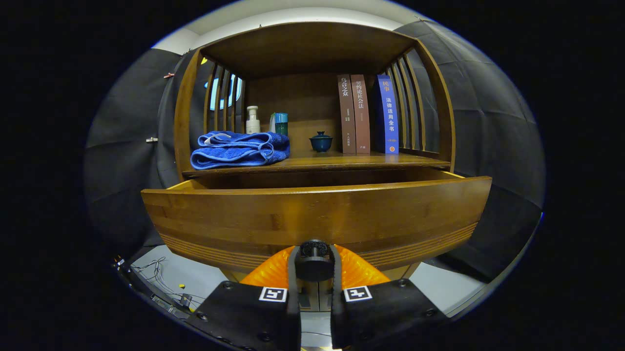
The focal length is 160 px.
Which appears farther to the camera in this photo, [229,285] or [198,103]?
[198,103]

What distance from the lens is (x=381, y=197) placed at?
0.464 feet

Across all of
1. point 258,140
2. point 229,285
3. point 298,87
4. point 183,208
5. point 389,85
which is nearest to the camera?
point 229,285

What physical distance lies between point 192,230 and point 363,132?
0.43 metres

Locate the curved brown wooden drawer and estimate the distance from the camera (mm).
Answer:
[317, 214], 146 mm

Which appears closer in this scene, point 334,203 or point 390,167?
point 334,203

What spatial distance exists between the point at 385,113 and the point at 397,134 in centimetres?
7.1

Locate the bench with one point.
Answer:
(342, 158)

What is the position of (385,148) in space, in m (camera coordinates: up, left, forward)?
(0.101, -0.184, 0.390)

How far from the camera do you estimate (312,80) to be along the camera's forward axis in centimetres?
48.7

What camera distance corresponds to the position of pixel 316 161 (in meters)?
0.27

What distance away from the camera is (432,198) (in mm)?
141

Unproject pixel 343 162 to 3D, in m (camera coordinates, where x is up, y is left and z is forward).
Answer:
(0.036, -0.043, 0.251)

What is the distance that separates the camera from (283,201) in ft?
0.47

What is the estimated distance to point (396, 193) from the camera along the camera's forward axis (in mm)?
140

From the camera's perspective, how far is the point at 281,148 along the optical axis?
0.34 meters

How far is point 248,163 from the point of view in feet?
0.82

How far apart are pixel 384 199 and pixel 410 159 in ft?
0.65

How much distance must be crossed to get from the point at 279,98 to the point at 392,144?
1.433 feet
